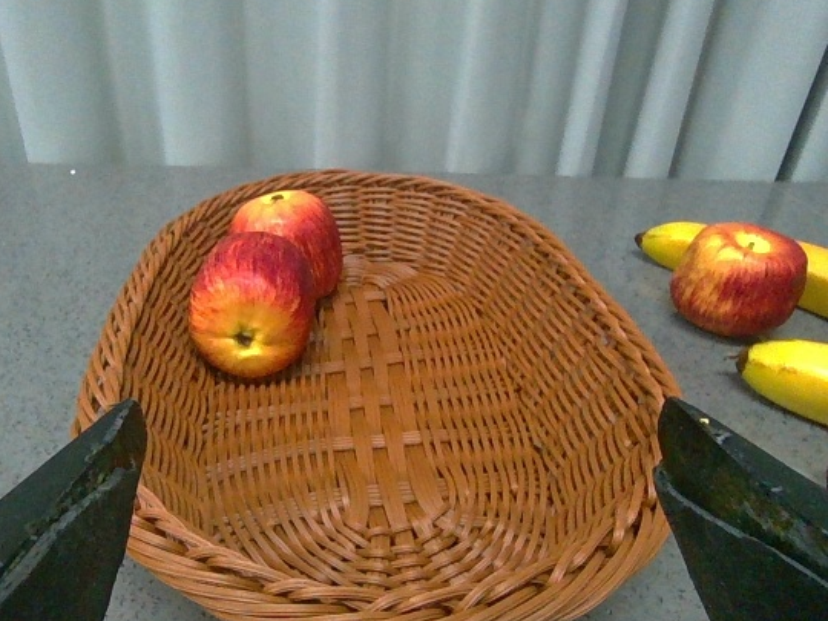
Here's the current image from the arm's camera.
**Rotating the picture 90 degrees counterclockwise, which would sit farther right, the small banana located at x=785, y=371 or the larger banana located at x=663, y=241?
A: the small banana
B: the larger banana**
A: the small banana

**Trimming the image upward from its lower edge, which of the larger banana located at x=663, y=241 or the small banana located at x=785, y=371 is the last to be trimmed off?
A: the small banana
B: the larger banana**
B: the larger banana

